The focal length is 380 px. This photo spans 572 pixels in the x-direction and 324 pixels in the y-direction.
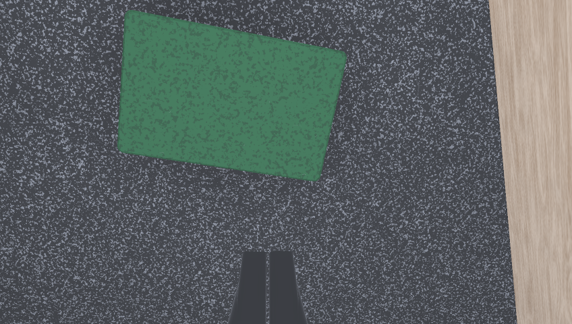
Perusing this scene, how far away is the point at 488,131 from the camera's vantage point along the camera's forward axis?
0.761 feet

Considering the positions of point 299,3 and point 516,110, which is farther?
point 516,110

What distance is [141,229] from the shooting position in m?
0.235

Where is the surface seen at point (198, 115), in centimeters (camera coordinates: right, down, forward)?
(-4.2, -2.3, 18.2)

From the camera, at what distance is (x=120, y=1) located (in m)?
0.196

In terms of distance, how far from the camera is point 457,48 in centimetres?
21.5

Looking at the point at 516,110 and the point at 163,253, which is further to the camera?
the point at 516,110

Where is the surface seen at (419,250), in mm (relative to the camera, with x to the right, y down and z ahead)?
(90, 59, 254)

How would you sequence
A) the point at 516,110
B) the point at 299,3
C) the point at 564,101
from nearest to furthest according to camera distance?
1. the point at 299,3
2. the point at 564,101
3. the point at 516,110

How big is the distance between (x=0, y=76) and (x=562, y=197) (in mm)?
879

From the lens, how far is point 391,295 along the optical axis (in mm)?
263

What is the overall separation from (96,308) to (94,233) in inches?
2.18

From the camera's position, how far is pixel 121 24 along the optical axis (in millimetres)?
199

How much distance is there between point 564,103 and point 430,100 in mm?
599

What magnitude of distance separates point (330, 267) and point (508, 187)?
0.830 meters

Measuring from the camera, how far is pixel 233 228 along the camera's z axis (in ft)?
0.785

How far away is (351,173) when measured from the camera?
0.234m
